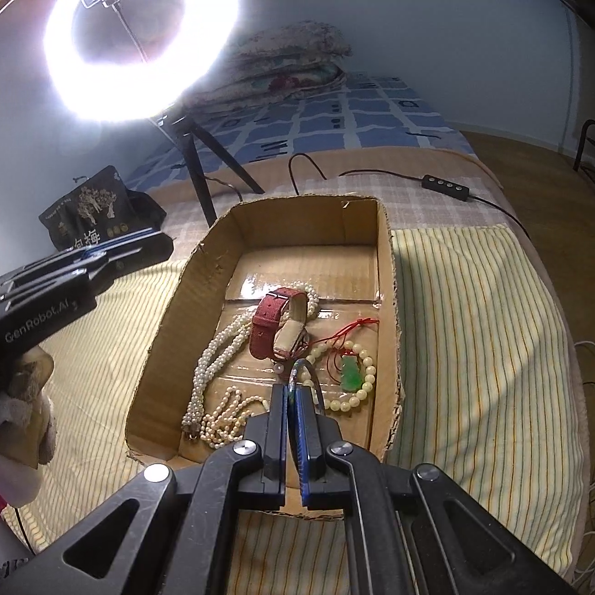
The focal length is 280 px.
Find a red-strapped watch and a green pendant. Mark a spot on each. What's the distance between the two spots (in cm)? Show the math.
Red-strapped watch: at (266, 343), depth ≈ 20.1 cm
Green pendant: at (350, 383), depth ≈ 20.8 cm
Difference in the image plane ≈ 7.1 cm
Depth difference = 20.8 - 20.1 = 0.7 cm
Total distance = sqrt(difference in the image plane^2 + depth difference^2) = sqrt(7.1^2 + 0.7^2) = 7.1 cm
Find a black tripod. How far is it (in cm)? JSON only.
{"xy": [180, 129], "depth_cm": 29.2}
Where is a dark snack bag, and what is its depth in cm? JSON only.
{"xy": [96, 213], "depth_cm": 37.6}
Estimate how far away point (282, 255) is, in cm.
30.5
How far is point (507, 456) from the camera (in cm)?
14.6
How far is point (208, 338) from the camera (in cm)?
26.5
